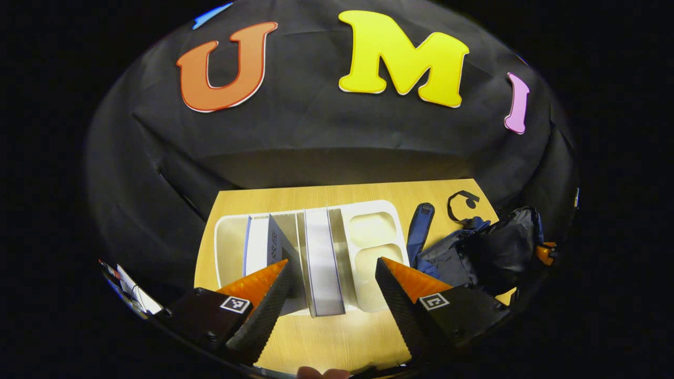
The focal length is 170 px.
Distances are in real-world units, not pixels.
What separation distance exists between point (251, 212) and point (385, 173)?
1.474 ft

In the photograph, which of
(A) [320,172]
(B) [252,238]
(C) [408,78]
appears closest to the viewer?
(B) [252,238]

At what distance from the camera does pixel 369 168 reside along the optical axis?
51.4 cm

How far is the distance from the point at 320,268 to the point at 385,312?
0.30 meters

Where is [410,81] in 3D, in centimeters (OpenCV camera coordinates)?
(17.3, -28.9, 28.8)

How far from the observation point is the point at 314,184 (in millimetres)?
553

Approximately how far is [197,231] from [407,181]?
956 millimetres

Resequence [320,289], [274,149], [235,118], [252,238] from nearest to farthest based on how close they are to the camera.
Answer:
[320,289]
[252,238]
[235,118]
[274,149]

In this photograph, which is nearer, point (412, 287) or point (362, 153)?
point (412, 287)

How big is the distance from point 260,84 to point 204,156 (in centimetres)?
30.0

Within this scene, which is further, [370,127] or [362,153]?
[362,153]

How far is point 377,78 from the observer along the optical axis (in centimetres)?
28.9

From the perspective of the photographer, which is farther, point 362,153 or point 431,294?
point 362,153

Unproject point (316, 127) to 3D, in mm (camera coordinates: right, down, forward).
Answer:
(-49, -172, 384)

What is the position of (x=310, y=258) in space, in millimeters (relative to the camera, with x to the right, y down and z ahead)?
(-29, 83, 164)

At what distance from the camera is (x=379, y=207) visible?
285 mm

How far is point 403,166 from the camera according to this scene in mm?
516

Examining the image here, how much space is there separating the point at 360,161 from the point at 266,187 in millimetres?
328

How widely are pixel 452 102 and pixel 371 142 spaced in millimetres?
286

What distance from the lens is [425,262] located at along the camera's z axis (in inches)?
13.32

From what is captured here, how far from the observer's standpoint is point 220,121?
12.60 inches

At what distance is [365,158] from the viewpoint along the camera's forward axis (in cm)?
47.5

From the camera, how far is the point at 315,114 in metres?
0.36
